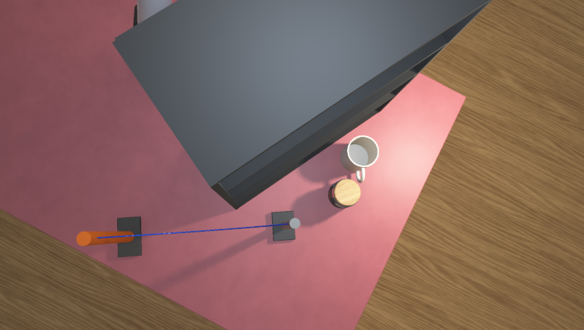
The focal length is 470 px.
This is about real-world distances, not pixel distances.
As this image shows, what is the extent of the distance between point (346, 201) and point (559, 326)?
4.809 feet

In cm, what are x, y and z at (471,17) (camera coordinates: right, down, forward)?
(28.8, -23.7, 75.7)

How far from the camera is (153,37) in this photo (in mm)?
646

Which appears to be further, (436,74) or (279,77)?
(436,74)

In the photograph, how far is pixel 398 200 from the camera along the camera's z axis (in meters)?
1.332

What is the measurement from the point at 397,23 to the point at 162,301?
1658mm

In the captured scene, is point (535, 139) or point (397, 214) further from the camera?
point (535, 139)

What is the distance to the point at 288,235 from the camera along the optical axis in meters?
1.283

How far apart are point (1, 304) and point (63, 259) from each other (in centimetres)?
29.8

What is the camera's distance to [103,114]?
130.9cm

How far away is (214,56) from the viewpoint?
0.648 m

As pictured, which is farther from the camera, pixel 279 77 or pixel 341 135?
pixel 341 135

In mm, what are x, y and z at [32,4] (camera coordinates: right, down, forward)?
(-735, -456, 1339)

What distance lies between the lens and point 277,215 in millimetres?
1288

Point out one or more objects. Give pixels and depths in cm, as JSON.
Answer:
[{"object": "jar", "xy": [344, 193], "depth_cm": 122.6}, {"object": "mug", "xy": [359, 155], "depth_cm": 133.8}]

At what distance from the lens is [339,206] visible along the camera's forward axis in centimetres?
126.1

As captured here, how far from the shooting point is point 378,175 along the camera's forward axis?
1338 millimetres

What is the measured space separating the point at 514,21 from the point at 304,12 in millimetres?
1956
